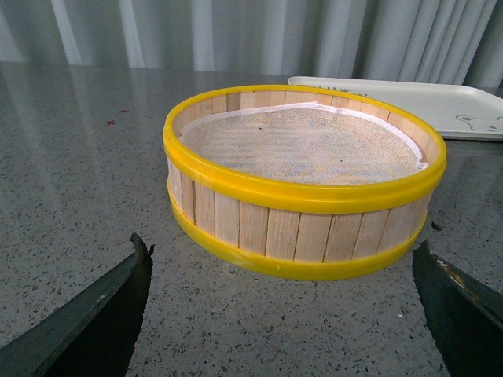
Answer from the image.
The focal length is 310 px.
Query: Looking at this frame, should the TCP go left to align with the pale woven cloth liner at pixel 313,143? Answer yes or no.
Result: no
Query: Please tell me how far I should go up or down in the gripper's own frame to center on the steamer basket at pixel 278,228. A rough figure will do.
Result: down 4 cm
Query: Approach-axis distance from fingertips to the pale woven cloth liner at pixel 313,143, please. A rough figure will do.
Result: approximately 22 cm
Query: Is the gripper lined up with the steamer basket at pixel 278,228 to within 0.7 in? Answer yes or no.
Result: no
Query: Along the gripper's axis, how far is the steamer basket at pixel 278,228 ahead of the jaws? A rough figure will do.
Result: approximately 7 cm
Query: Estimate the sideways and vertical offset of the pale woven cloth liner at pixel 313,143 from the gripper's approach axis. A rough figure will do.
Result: right 5 cm and down 4 cm
